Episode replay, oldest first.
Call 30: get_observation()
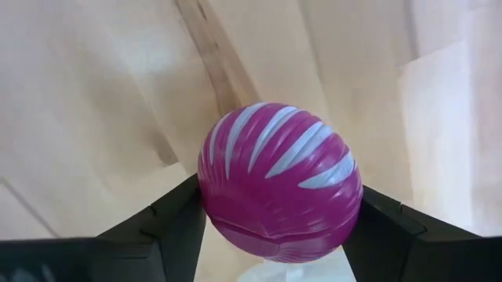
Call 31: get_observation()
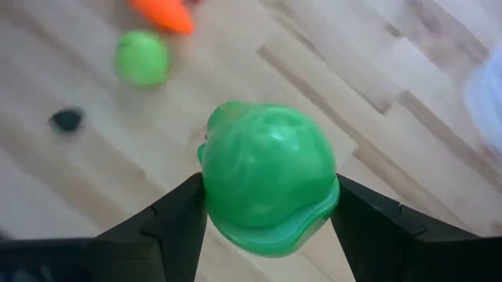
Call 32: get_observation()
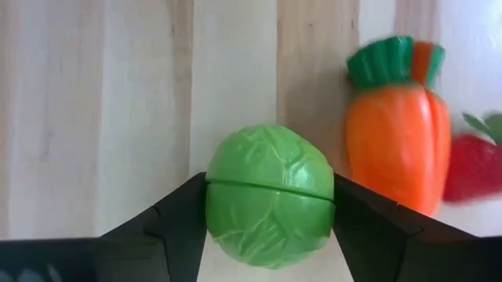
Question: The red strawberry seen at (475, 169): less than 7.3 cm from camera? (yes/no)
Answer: no

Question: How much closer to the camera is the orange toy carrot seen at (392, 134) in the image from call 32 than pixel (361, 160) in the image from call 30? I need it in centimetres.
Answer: 6.3 cm

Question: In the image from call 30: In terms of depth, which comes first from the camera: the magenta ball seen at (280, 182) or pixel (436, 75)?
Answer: the magenta ball seen at (280, 182)

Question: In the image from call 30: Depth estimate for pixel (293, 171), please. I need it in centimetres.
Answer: about 7.1 cm

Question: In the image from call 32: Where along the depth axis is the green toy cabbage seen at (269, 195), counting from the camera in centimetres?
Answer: about 8.2 cm

